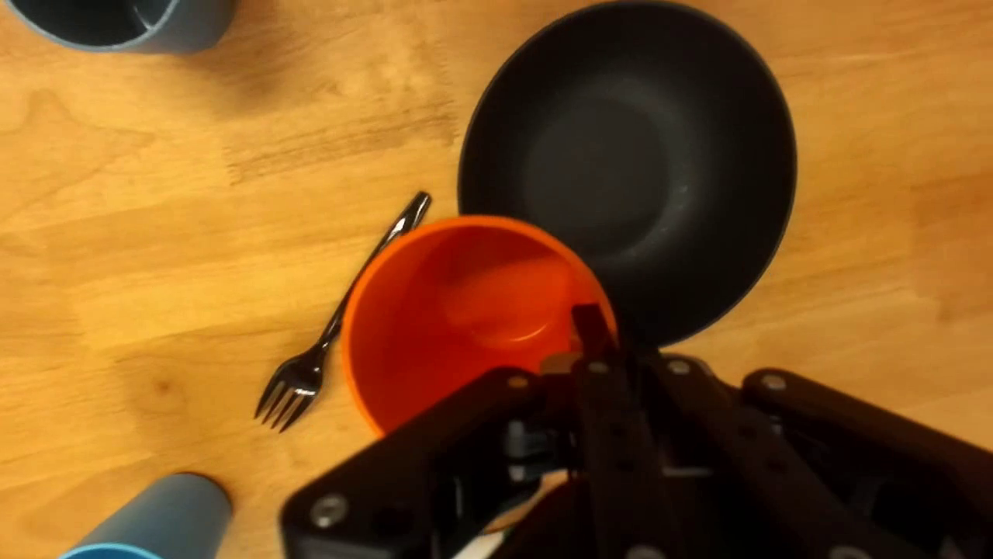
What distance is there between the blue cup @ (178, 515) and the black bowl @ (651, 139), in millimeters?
349 millimetres.
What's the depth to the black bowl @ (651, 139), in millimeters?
332 millimetres.
